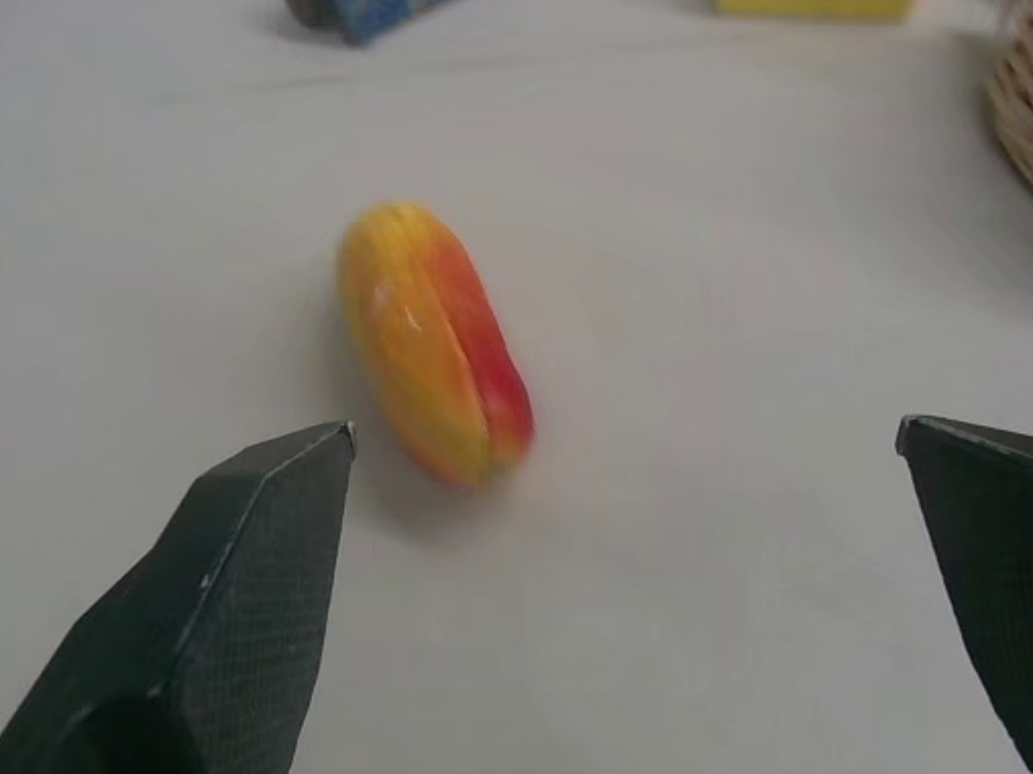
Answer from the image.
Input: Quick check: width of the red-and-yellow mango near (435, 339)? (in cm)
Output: 4.3
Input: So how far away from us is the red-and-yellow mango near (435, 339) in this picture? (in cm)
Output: 23.9
